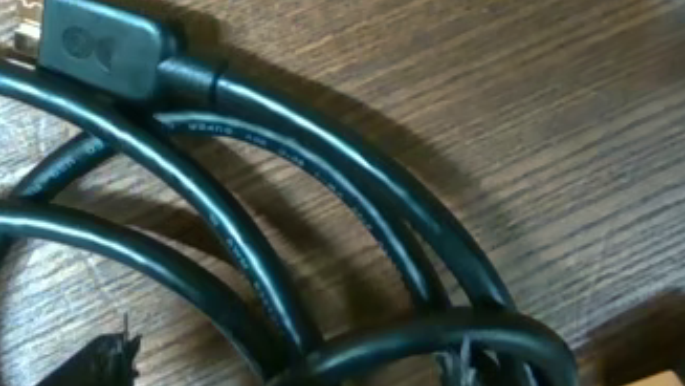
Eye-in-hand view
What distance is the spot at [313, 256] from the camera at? about 5 inches
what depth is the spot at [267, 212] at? about 5 inches
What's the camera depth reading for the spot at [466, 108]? about 5 inches
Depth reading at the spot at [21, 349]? about 4 inches
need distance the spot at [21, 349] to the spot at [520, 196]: about 3 inches
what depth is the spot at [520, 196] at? about 5 inches
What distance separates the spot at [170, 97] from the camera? about 4 inches
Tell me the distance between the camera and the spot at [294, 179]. about 5 inches
